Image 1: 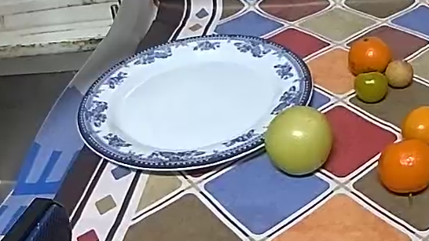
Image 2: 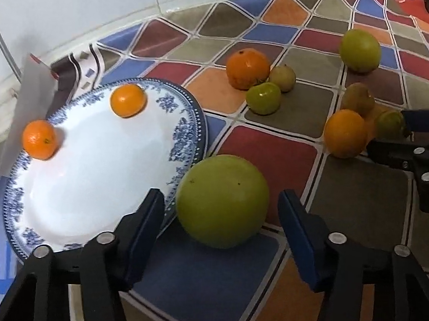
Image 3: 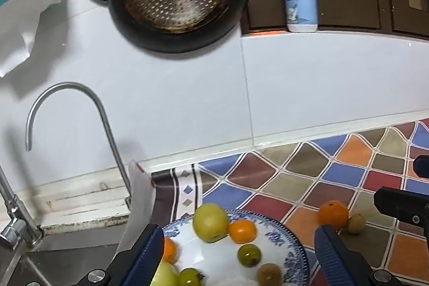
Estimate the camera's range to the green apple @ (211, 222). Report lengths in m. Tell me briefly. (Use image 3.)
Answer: The depth is 0.298 m.
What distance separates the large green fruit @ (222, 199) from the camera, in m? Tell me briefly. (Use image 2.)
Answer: That's 0.102 m.
